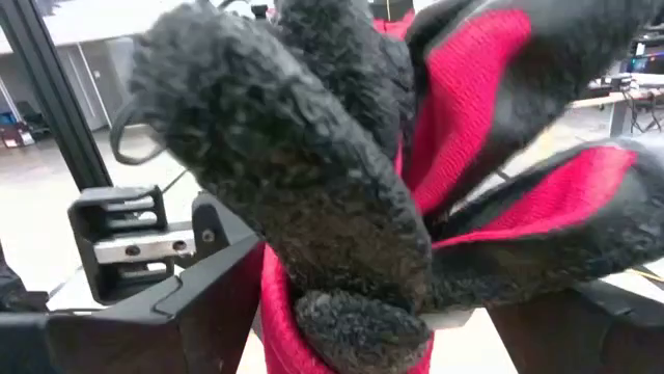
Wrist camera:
Compare the spot at (461, 352) with the spot at (557, 338): which one is closer to the camera?

The spot at (557, 338)

Is it the case that the spot at (658, 89) lies farther from the camera than the spot at (103, 299)? Return a boolean.

True

How far from the spot at (461, 352) is the spot at (658, 89) in centimetres?

260.1 cm

How far is the spot at (35, 48) from me, looking through this camera in centimetres?

43.1 cm

